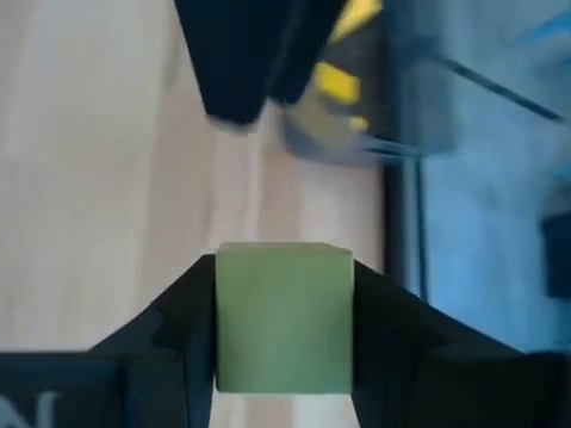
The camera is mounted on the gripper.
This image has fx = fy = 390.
A graduated filter darkens the photo progressively toward its bottom edge. Which of the yellow block located at (336, 82) or the light green block located at (283, 280) gets darkened more? the light green block
Sorting items by how far they are from the camera, farthest first, does the yellow block located at (336, 82) come after the light green block located at (283, 280)? no
If a cord tied at the lens exactly reached the yellow block located at (336, 82), would it be too short for the light green block located at (283, 280)? no
